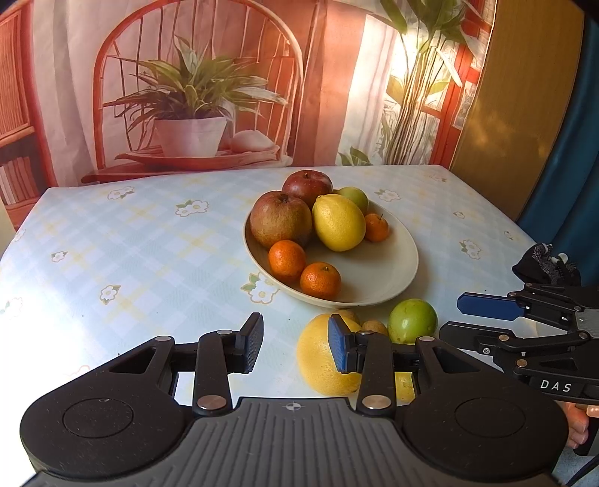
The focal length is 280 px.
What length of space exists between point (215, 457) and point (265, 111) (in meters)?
0.55

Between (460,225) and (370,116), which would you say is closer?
(460,225)

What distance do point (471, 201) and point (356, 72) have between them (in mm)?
354

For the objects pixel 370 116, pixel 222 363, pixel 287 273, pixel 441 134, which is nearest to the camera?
pixel 222 363

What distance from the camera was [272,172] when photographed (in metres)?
0.46

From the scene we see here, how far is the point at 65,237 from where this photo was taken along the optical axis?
11.12 inches

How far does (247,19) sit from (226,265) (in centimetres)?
41.7

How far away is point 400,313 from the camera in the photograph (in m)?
0.22

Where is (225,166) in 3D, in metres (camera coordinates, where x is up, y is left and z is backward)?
(0.176, 0.138, -0.539)

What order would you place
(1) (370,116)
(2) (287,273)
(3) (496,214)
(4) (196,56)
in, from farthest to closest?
(1) (370,116)
(3) (496,214)
(4) (196,56)
(2) (287,273)

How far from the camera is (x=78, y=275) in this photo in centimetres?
24.3

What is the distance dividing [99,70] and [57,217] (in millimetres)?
269

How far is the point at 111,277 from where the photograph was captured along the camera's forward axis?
25.1 centimetres

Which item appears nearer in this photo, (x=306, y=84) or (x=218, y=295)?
(x=218, y=295)

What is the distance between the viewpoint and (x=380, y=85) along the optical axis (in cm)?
51.7

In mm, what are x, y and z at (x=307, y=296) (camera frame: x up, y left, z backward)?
(-36, -11, -232)

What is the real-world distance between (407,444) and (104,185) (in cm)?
51.2

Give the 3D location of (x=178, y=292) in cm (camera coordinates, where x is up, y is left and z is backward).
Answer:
(-3.8, 11.2, -25.2)

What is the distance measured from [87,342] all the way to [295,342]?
191 mm

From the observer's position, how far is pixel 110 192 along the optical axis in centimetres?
36.7

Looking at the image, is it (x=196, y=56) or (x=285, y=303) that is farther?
(x=196, y=56)

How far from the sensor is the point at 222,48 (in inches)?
14.93

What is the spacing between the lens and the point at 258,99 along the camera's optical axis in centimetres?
46.9
